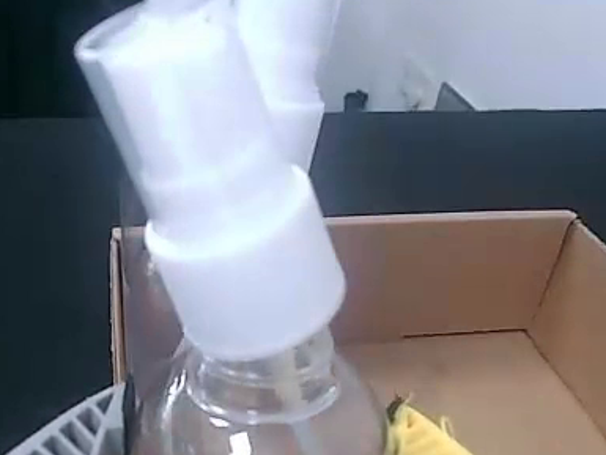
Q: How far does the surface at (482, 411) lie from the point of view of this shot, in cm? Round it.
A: Approximately 26 centimeters.
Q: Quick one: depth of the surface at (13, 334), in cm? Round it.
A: 26 centimeters from the camera.
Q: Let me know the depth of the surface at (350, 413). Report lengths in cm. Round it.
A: Its depth is about 11 centimeters.
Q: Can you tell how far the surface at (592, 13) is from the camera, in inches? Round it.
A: About 45 inches from the camera.
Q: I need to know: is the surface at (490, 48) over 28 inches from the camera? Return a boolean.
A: true
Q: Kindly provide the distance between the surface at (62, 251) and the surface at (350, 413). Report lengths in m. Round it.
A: Straight line: 0.24 meters.
